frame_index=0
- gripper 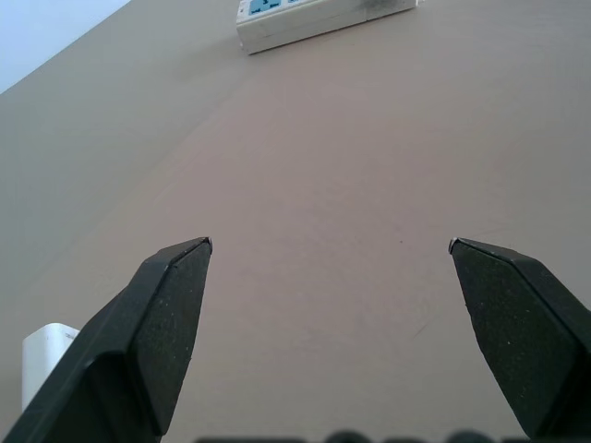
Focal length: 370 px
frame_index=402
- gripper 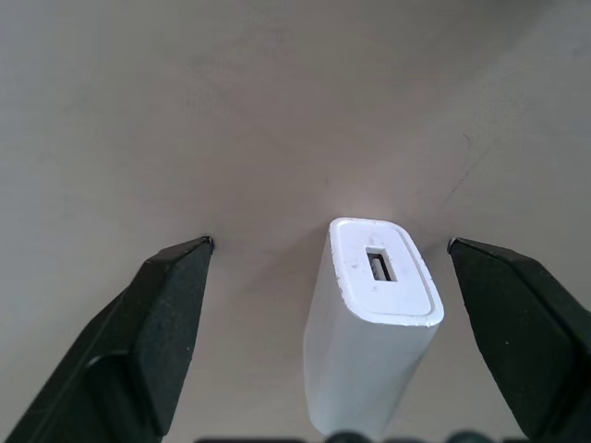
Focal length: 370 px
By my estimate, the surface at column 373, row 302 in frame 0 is 7.4 inches from the camera.
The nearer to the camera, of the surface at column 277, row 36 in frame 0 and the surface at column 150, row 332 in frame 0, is the surface at column 150, row 332 in frame 0.
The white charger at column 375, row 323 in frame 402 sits 2.9 inches from the camera.
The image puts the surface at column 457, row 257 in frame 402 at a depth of 3.7 inches.
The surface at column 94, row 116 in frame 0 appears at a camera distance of 15.9 inches.
